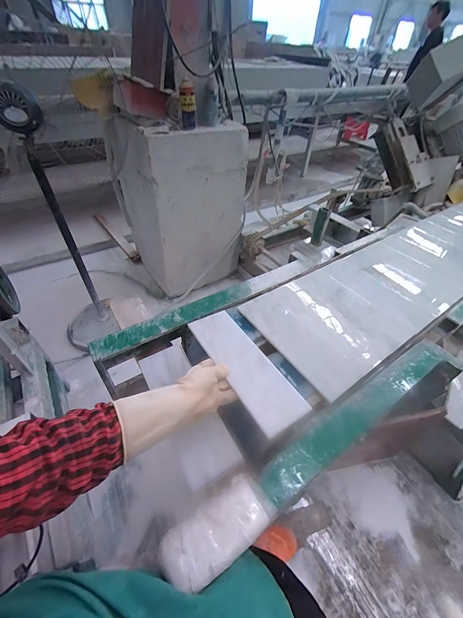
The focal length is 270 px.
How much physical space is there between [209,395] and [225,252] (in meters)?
1.339

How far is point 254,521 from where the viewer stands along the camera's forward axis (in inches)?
15.55

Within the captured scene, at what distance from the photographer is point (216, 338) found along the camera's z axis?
23.68 inches

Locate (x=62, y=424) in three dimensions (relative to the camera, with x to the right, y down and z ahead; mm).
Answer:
(-207, 142, 327)

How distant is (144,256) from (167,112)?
0.949 meters

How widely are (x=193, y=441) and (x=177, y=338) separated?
585mm

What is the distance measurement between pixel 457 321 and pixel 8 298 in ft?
4.670

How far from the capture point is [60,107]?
1.183 m

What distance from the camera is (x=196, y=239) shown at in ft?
5.094

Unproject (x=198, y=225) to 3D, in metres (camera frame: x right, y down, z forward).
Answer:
(-0.185, -0.469, 1.502)

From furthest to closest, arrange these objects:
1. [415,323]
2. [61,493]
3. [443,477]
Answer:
[443,477] > [415,323] > [61,493]

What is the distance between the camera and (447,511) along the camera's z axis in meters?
1.008

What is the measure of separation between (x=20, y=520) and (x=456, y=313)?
3.048 feet

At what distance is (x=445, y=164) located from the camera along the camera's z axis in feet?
4.070

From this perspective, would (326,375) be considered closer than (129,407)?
No

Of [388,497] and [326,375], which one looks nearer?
[326,375]

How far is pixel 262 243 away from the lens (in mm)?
1689

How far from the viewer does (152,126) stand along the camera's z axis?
1.165 metres

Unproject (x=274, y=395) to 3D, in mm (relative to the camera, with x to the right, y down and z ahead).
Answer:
(84, 168, 520)

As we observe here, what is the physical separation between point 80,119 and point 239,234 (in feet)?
3.348

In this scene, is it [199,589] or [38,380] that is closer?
[199,589]

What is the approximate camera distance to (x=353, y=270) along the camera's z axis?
79.2 cm

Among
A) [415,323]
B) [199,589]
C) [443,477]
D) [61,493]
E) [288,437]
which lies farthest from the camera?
[443,477]
